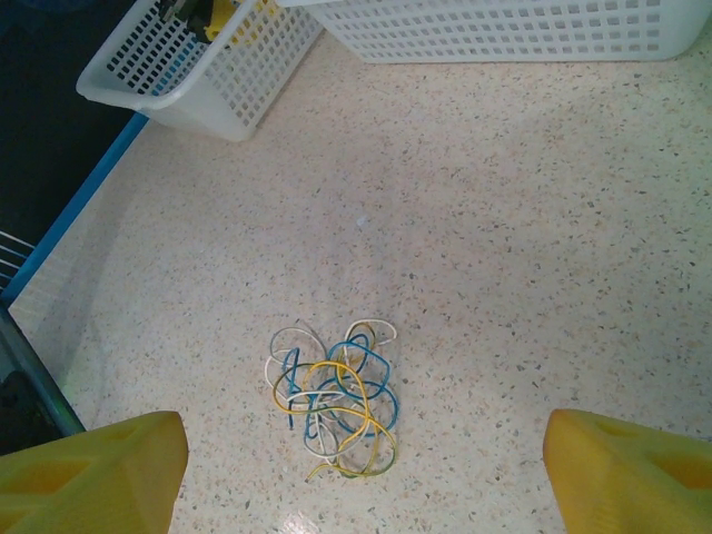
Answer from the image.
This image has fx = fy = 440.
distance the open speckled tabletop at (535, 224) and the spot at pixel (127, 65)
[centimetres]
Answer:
54.2 centimeters
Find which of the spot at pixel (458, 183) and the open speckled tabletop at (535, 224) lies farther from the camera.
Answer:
the spot at pixel (458, 183)
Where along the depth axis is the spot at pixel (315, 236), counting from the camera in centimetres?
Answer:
37.2 centimeters
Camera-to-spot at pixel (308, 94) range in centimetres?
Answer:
47.0 centimeters
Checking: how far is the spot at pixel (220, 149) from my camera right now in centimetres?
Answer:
50.4 centimeters
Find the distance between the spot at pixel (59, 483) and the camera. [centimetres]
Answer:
7.4 centimeters
